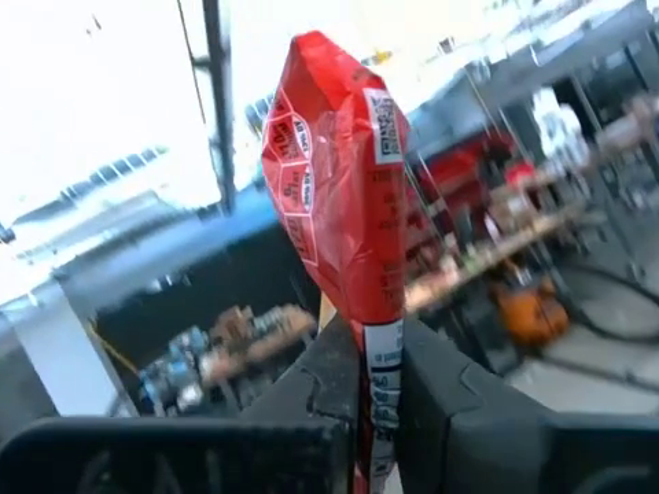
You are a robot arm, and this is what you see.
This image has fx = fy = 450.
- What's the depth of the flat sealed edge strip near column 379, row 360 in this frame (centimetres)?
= 7.9
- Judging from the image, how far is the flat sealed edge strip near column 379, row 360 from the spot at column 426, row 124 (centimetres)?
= 431.9
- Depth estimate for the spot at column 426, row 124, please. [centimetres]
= 414.6
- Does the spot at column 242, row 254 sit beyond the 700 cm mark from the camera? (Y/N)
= N
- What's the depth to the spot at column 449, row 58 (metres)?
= 4.113
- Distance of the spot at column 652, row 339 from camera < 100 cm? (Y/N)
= N
